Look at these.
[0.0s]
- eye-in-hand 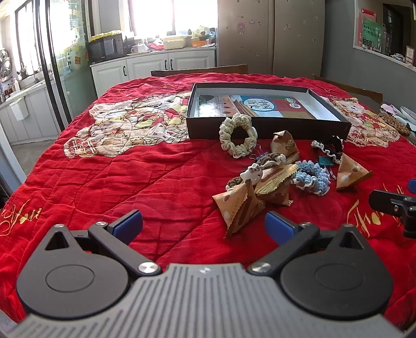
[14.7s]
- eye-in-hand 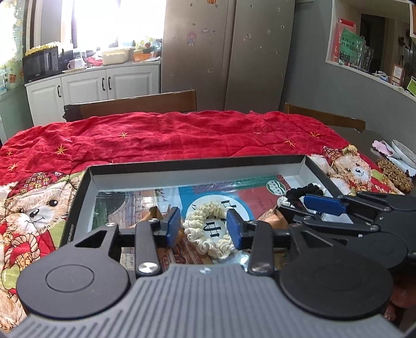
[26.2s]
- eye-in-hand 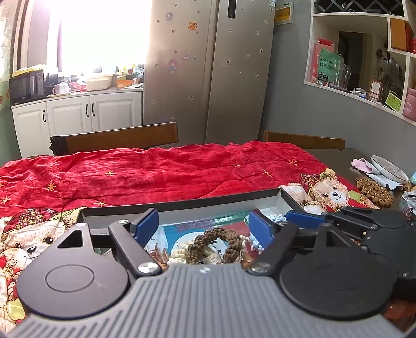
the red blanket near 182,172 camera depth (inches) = 15.9
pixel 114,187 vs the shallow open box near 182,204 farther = pixel 114,187
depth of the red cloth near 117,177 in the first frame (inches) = 10.2
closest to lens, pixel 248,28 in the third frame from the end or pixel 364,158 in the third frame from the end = pixel 364,158 in the third frame from the end
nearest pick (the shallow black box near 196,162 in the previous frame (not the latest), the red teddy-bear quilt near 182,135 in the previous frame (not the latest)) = shallow black box
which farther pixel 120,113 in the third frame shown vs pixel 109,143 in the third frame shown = pixel 120,113 in the third frame shown
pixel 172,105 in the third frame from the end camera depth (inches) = 17.8
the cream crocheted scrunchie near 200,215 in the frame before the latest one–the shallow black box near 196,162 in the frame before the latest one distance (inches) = 3.0
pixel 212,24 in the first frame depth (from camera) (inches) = 67.9
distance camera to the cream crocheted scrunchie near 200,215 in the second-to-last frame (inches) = 7.7
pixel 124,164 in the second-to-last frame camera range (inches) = 8.8
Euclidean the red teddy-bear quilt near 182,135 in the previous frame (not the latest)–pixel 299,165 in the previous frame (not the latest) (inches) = 8.6
